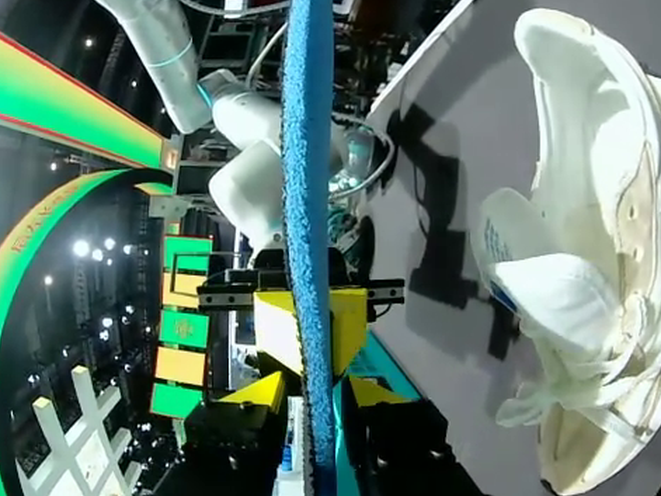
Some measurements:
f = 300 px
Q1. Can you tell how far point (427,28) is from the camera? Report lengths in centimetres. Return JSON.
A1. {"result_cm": 193}

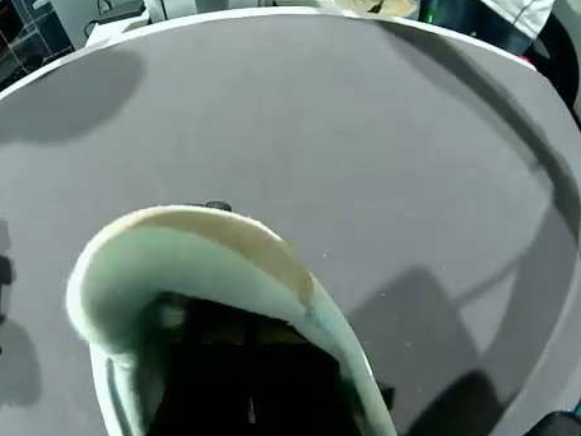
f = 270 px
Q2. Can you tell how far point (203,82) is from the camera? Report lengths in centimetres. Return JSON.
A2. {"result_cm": 20}

